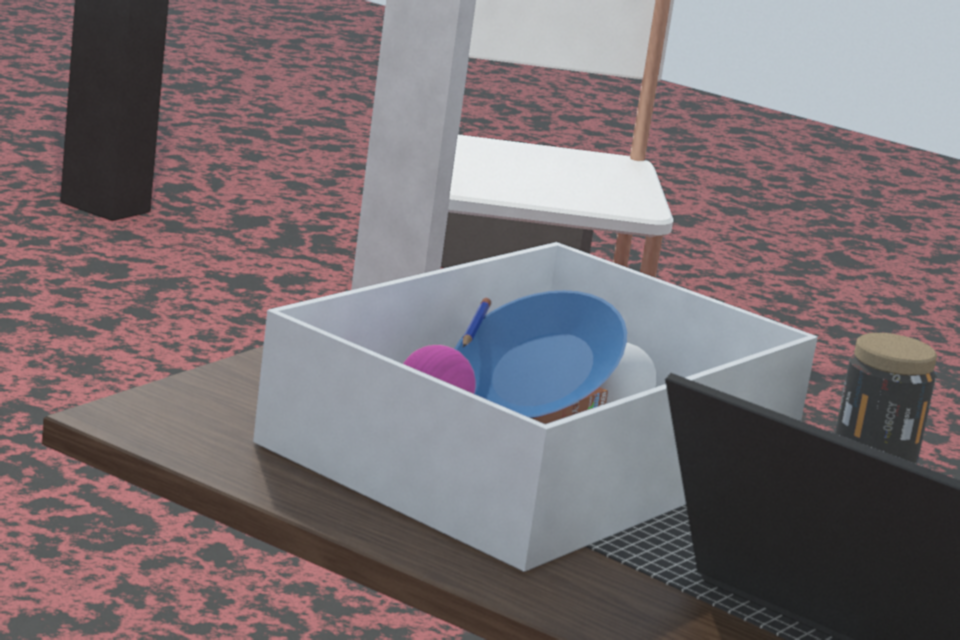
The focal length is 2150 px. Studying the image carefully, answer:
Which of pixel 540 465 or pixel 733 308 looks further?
pixel 733 308

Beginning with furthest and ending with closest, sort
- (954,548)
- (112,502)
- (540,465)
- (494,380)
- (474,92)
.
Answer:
(474,92) > (112,502) > (494,380) > (540,465) > (954,548)

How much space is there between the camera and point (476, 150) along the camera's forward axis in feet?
12.58

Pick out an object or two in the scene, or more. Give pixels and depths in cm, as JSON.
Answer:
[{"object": "jar", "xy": [888, 394], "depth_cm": 188.9}]

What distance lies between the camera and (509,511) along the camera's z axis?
65.75 inches

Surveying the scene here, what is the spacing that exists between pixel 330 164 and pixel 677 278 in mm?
1015

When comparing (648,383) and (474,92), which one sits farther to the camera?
(474,92)

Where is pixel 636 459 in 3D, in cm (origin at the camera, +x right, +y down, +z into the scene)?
(12.7, 11.4, 175.1)

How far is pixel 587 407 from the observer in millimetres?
1946

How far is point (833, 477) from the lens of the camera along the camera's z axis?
1506 mm

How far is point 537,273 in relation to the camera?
6.845 ft

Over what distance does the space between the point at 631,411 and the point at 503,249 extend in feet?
9.41

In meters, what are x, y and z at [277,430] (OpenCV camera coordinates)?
(-0.171, 0.094, 1.821)

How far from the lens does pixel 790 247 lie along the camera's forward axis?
5.21 meters

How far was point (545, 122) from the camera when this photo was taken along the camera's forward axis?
20.017 ft

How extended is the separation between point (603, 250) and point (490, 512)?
3.32 metres

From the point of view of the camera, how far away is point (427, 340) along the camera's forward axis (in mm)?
1981

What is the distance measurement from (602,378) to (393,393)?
214 millimetres
